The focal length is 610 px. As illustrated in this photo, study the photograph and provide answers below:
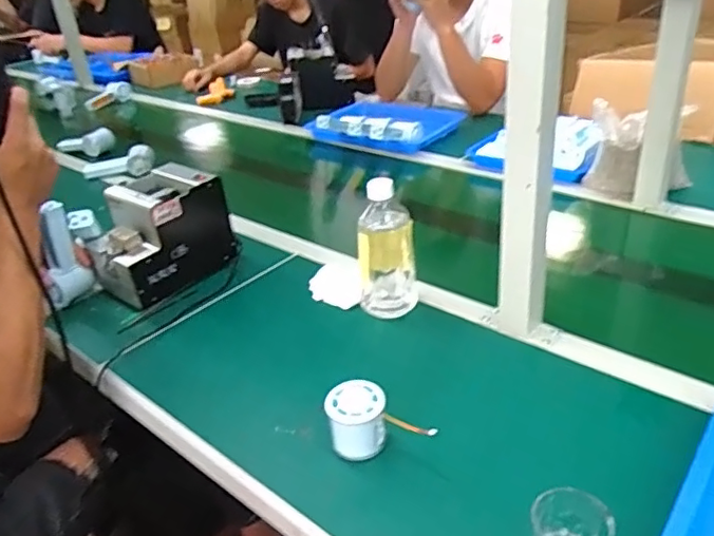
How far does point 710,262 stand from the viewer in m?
1.03

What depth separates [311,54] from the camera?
5.443 feet

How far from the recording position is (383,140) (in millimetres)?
1299

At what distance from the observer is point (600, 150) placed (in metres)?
1.07

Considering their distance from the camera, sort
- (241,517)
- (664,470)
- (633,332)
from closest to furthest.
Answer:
(664,470) < (633,332) < (241,517)

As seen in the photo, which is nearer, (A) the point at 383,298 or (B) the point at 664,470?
(B) the point at 664,470

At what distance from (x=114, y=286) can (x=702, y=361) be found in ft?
3.31

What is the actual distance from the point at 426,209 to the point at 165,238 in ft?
3.19

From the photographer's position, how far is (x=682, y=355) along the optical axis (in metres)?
1.11

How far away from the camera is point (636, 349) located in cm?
115.7

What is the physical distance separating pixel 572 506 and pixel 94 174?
118.7cm

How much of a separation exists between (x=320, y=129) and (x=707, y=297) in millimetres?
834

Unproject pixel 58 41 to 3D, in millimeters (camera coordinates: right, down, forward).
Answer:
(-1156, -877, 2359)

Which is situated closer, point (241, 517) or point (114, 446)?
point (114, 446)

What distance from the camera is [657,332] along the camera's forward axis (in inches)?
44.54

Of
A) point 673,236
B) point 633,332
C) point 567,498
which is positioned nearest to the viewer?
point 567,498

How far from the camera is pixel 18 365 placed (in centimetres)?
65.0

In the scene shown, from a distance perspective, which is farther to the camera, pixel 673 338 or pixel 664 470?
pixel 673 338

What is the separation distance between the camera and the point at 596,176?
1078 mm

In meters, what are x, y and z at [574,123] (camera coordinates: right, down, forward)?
(0.411, -0.273, 1.154)

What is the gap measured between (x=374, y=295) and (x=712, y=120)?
35.61 inches

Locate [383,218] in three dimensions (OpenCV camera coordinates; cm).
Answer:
(3.3, -6.1, 75.6)

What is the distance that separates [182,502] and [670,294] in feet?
3.43
